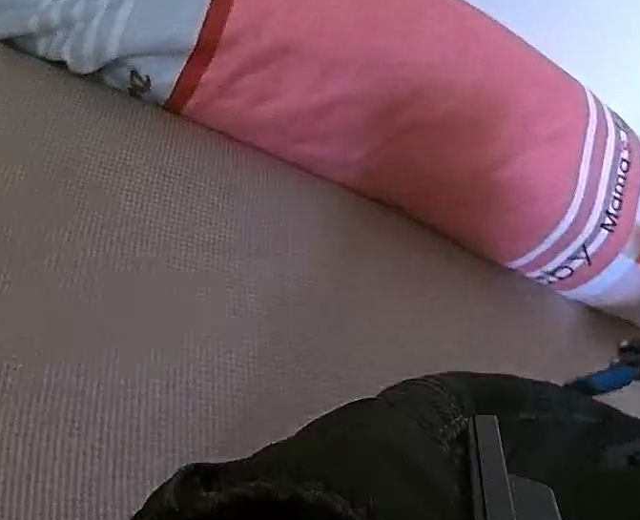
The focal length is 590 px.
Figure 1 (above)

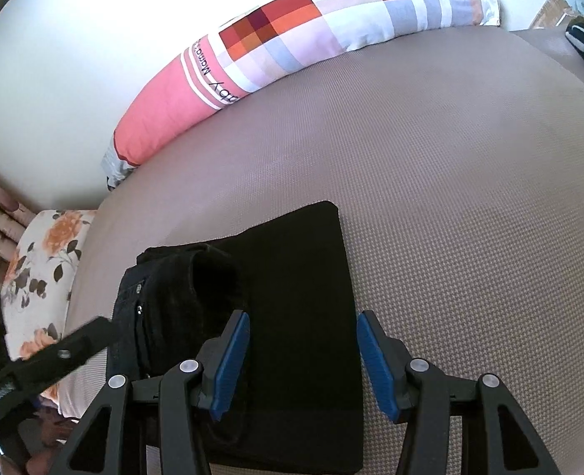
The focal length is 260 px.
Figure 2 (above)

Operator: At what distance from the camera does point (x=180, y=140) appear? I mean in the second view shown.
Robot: 49.4 cm
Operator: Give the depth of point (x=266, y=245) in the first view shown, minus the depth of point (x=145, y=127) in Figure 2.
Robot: -13.7 cm
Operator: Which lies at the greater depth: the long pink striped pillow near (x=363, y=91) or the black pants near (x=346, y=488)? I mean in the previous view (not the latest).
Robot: The long pink striped pillow
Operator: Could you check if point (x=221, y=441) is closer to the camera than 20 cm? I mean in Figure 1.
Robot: No
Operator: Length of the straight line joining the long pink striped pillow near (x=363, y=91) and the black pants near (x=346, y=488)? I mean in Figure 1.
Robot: 31.4 cm
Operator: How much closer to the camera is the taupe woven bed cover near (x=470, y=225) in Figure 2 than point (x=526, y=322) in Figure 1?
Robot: 29.8 cm
